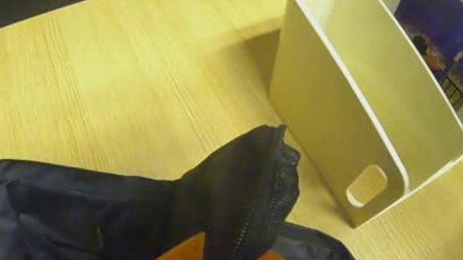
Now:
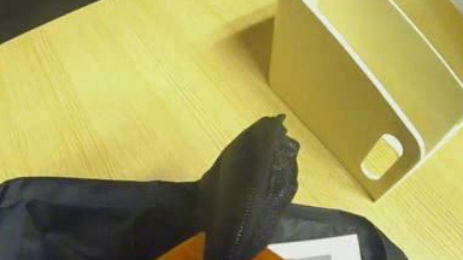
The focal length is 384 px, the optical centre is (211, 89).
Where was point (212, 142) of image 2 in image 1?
[201, 145]
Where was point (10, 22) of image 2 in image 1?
[22, 5]
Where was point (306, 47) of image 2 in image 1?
[308, 65]
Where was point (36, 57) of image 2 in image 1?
[43, 42]
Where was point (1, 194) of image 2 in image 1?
out of view
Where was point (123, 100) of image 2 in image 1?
[120, 95]
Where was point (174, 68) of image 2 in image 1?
[175, 68]
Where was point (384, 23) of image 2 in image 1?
[389, 48]
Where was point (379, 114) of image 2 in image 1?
[369, 143]
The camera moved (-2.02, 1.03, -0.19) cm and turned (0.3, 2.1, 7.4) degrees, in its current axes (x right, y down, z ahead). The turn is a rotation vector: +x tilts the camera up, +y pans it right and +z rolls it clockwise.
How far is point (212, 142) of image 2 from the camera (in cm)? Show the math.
In image 1: (201, 145)
Lens distortion: too large to triangulate
Depth ≈ 43.8 cm
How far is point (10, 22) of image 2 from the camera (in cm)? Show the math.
In image 1: (22, 5)
Lens distortion: too large to triangulate
Depth ≈ 50.2 cm
